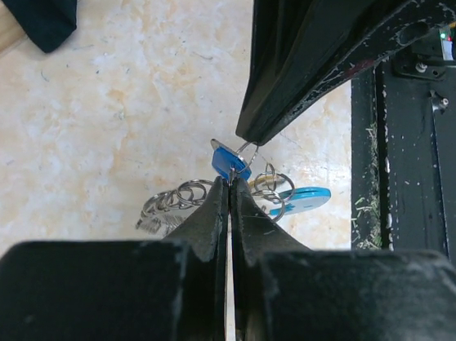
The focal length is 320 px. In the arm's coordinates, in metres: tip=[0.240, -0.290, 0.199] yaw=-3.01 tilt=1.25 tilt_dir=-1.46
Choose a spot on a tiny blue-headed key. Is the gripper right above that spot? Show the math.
Tiny blue-headed key: pixel (226, 159)
Where the gripper would land: (225, 232)
Error right in the image ~ -0.002 m
Error up in the image ~ 0.013 m
Image right, in the arm's axes = (cos(yaw), sin(yaw)) = (cos(-3.01), sin(-3.01)) = (-0.991, -0.131)
Image up, in the arm's axes = (-sin(yaw), cos(yaw)) = (0.131, -0.991)
Move = error right * image right + error up * image up = -0.002 * (-0.991, -0.131) + 0.013 * (0.131, -0.991) = (0.004, -0.013) m
Target = tip + move = (0.240, -0.290) + (0.004, -0.013) = (0.244, -0.303) m
Distance to move = sqrt(0.004**2 + (-0.013)**2) = 0.014 m
Lined up (within 0.02 m)? 0.014 < 0.02, so yes
